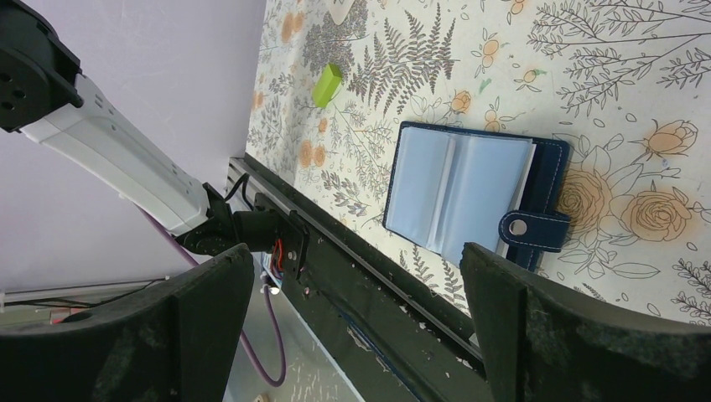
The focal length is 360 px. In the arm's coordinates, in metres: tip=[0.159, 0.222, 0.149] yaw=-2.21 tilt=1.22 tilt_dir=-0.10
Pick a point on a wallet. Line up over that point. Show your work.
Wallet: at (448, 167)
Spot straight below the gripper: (514, 241)
Offset right in the image ≈ -0.066 m
Offset up in the image ≈ 0.055 m
Image right, in the arm's axes = (cos(yaw), sin(yaw)) = (cos(-2.21), sin(-2.21)) = (-0.597, -0.803)
Image up, in the arm's axes = (-sin(yaw), cos(yaw)) = (0.803, -0.597)
Move = offset right × image right + offset up × image up = -0.066 × (-0.597, -0.803) + 0.055 × (0.803, -0.597) = (0.084, 0.020) m
New position = tip + move = (0.159, 0.222) + (0.084, 0.020) = (0.243, 0.242) m
Distance to move = √(0.084² + 0.020²) = 0.086 m
Lined up to begin with (within 0.02 m)? 0.086 ≥ 0.02, so no
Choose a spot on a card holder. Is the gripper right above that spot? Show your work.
Card holder: at (531, 225)
Spot straight below the gripper: (514, 241)
Offset right in the image ≈ 0.008 m
Offset up in the image ≈ 0.010 m
Image right, in the arm's axes = (cos(yaw), sin(yaw)) = (cos(-2.21), sin(-2.21)) = (-0.597, -0.803)
Image up, in the arm's axes = (-sin(yaw), cos(yaw)) = (0.803, -0.597)
Move = offset right × image right + offset up × image up = 0.008 × (-0.597, -0.803) + 0.010 × (0.803, -0.597) = (0.003, -0.012) m
New position = tip + move = (0.159, 0.222) + (0.003, -0.012) = (0.162, 0.210) m
Distance to move = √(0.003² + (-0.012)²) = 0.012 m
Lined up (within 0.02 m)? 0.012 < 0.02, so yes
